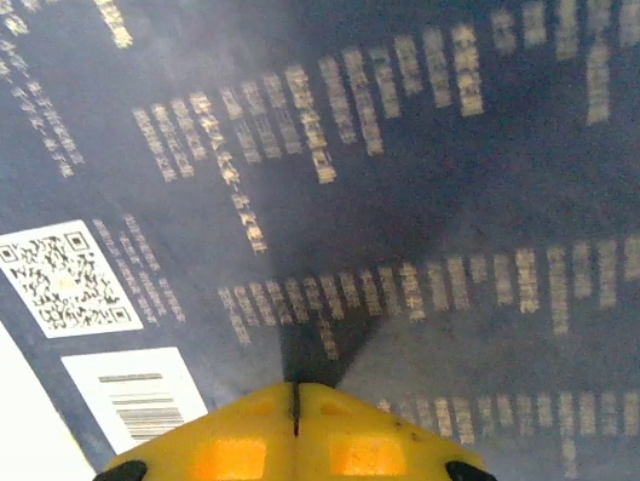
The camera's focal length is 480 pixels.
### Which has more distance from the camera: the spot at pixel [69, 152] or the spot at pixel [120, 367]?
the spot at pixel [120, 367]

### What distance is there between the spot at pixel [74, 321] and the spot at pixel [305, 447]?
0.058 meters

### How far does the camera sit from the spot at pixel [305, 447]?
0.066 meters

